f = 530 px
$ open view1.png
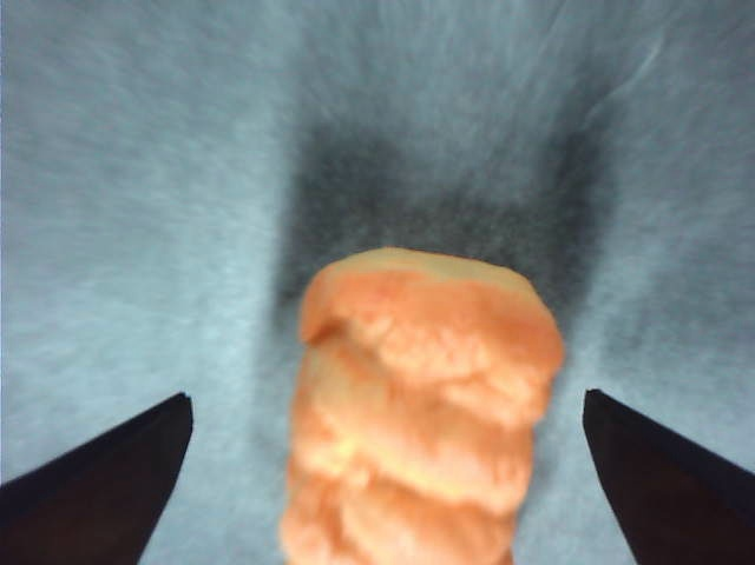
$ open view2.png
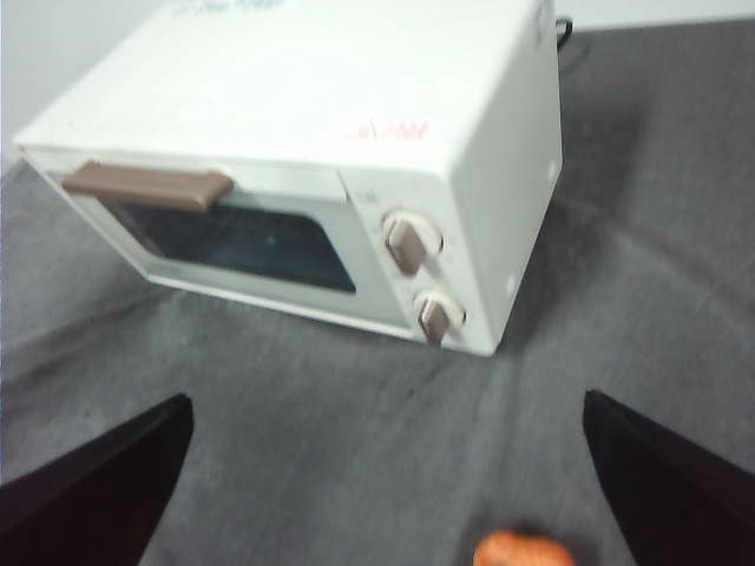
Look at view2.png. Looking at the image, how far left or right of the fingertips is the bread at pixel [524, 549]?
2.9 in right

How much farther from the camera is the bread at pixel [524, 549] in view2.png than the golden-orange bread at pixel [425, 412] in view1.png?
7.3 in

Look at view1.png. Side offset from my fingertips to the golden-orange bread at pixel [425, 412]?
0.3 in right

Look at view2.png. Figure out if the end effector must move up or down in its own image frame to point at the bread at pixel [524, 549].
Down

